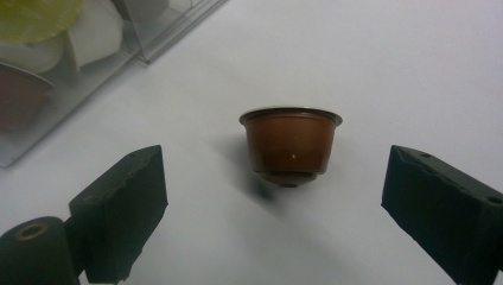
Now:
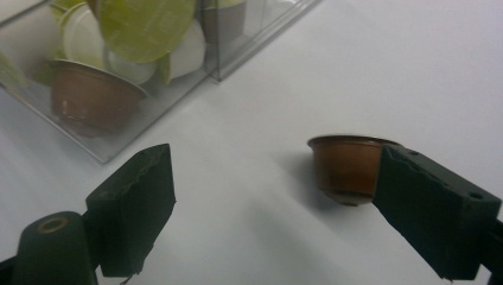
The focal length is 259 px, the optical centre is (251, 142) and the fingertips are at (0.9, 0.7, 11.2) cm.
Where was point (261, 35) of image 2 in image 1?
[195, 9]
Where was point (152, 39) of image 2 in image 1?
[29, 12]
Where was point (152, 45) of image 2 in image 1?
[33, 20]
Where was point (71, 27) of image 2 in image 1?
out of view
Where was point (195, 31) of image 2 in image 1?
[102, 5]
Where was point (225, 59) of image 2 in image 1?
[154, 38]
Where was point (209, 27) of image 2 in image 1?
[123, 2]
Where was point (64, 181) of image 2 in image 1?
out of view
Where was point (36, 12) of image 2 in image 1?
out of view
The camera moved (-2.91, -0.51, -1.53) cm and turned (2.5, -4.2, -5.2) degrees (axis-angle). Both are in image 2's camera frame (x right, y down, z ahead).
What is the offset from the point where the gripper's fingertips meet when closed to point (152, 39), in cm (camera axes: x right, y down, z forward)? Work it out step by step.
Match in image 1: (29, 12)
Lens distortion: small
Without the rotation = (29, 12) rotated by (-2.5, 4.2, 5.2) degrees = (75, 15)
Parallax in x = 75 - 152 = -77 px
Pixels from centre = 75 - 251 = -176 px
Depth = (focal length * move right - pixels from centre * move ahead) / parallax = (259 * (-2.91) - (-176) * (-1.53)) / (-77) = (-753.69 - 269.28) / (-77) = -1022.97 / (-77) = 13.3 cm
Right of the camera = (x - centre x) * depth / focal length = (152 - 251) * 13.3 / 259 = -5.1 cm
Down from the camera = (y - centre y) * depth / focal length = (39 - 142) * 13.3 / 259 = -5.3 cm
Offset = (right, down, depth) - fingertips = (-5.1, -5.3, 13.3) - (0.9, 0.7, 11.2) = (-6.0, -6.0, 2.1) cm
Would closing now pinch that exact spot? no
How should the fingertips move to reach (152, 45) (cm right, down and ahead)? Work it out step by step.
Match in image 1: (33, 20)
Lens distortion: small
Without the rotation = (33, 20) rotated by (-2.5, 4.2, 5.2) degrees = (78, 23)
Parallax in x = 78 - 152 = -74 px
Pixels from centre = 78 - 251 = -173 px
Depth = (focal length * move right - pixels from centre * move ahead) / parallax = (259 * (-2.91) - (-173) * (-1.53)) / (-74) = (-753.69 - 264.69) / (-74) = -1018.38 / (-74) = 13.8 cm
Right of the camera = (x - centre x) * depth / focal length = (152 - 251) * 13.8 / 259 = -5.3 cm
Down from the camera = (y - centre y) * depth / focal length = (45 - 142) * 13.8 / 259 = -5.2 cm
Offset = (right, down, depth) - fingertips = (-5.3, -5.2, 13.8) - (0.9, 0.7, 11.2) = (-6.2, -5.9, 2.6) cm
Would closing now pinch that exact spot? no
